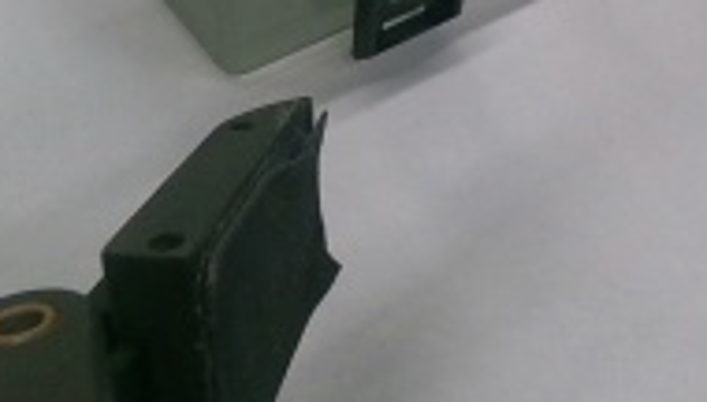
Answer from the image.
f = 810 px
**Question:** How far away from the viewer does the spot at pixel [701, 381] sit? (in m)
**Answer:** approx. 0.14 m

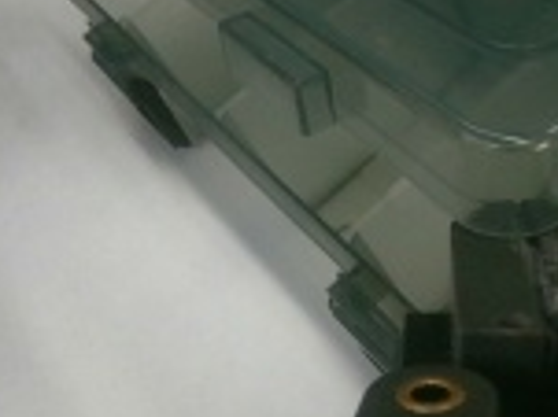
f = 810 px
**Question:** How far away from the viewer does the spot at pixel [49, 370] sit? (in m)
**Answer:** approx. 0.22 m

